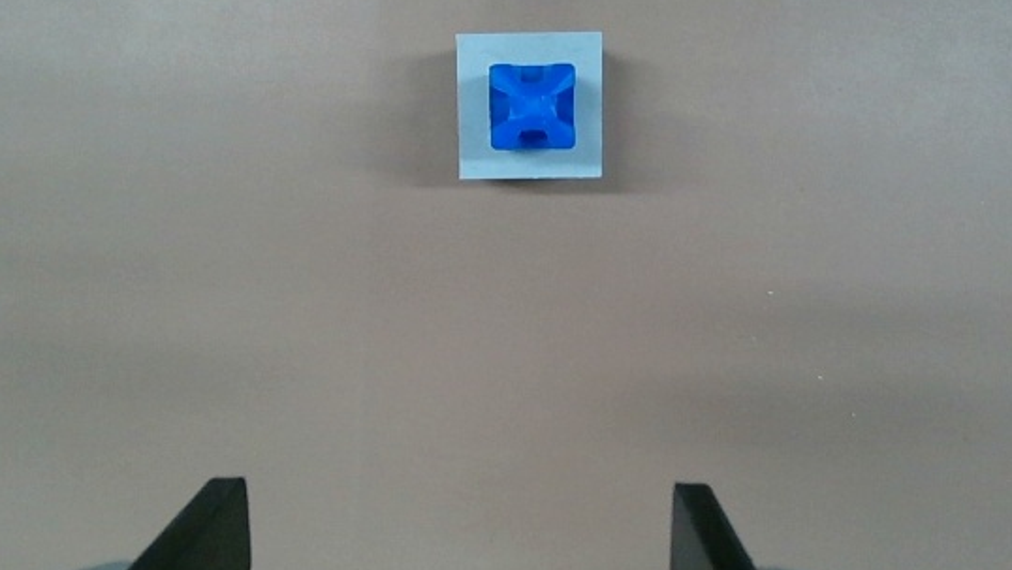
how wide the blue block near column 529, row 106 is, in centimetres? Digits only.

5.1

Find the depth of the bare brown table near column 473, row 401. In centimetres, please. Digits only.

56.9

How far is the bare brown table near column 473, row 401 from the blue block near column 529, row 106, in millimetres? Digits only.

252

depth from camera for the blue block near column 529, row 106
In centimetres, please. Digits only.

43.3

